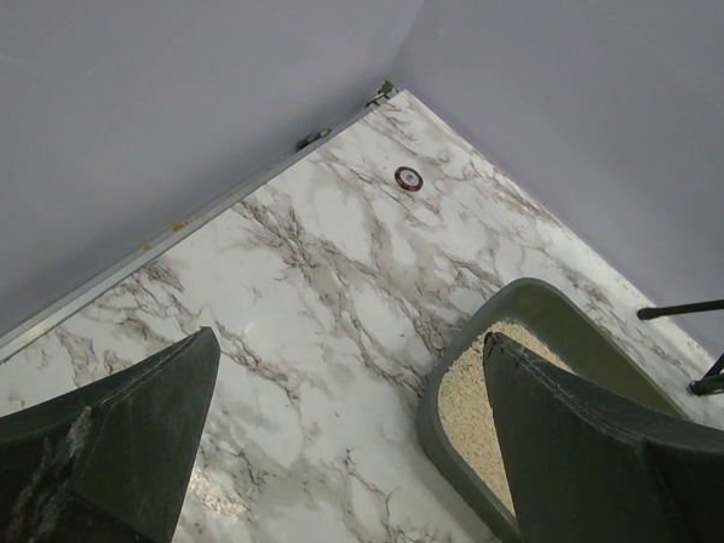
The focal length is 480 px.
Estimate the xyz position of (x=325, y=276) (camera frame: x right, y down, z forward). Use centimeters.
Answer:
(-3.8, 0.6, 49.7)

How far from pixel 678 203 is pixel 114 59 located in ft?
2.15

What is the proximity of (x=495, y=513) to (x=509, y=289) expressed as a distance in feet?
0.73

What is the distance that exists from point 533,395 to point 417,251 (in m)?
0.47

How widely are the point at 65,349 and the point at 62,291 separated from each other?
0.07 m

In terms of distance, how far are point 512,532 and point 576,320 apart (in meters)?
0.24

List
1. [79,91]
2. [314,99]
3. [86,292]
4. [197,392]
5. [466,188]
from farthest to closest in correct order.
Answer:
[466,188] > [314,99] > [86,292] > [79,91] > [197,392]

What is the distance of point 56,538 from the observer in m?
0.07

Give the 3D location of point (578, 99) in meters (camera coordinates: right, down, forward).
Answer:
(0.281, -0.223, 0.614)

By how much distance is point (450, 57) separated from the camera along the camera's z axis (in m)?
0.67

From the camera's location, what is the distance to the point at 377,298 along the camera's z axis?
509mm

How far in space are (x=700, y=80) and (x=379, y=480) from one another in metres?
0.56

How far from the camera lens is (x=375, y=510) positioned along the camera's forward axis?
39.5 centimetres

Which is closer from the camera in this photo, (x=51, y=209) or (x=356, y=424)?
(x=51, y=209)

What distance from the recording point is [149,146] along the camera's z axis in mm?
389

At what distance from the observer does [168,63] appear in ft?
1.12

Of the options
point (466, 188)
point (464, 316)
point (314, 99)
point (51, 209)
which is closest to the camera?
point (51, 209)

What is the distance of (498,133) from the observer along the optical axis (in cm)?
69.7

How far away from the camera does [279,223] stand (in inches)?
20.09

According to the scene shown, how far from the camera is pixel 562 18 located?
1.881 feet

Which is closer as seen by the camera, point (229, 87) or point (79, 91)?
point (79, 91)

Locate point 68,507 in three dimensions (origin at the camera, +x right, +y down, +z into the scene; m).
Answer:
(-0.048, 0.039, 0.077)

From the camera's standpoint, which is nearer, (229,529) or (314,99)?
(229,529)
